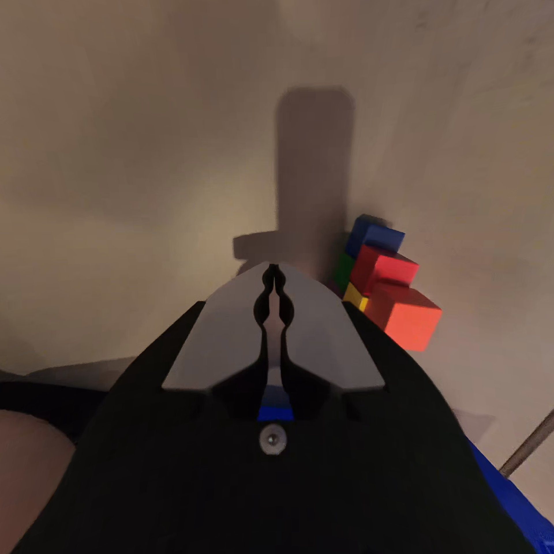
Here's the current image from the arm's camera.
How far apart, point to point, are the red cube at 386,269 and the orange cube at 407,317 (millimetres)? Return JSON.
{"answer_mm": 30}

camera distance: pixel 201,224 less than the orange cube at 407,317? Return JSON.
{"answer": false}

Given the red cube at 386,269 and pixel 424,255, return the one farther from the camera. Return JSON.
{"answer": "pixel 424,255"}

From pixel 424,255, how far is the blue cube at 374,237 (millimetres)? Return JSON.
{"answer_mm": 62}

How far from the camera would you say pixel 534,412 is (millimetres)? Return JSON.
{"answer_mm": 252}

